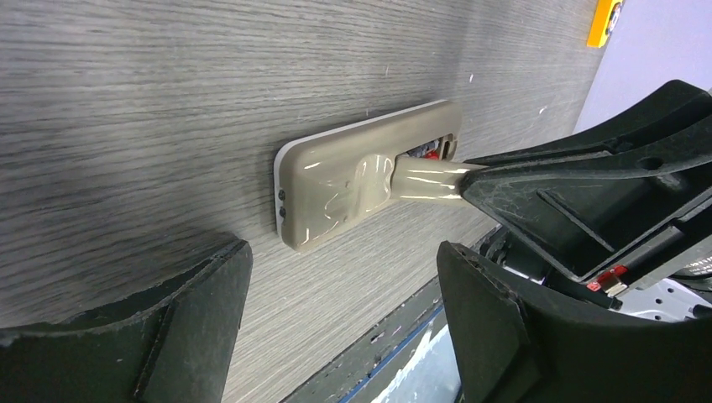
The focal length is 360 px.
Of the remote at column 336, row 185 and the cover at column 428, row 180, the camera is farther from the cover.
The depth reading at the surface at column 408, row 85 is twenty centimetres.
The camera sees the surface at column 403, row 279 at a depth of thirty centimetres.
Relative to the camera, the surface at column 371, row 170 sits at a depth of sixteen centimetres.
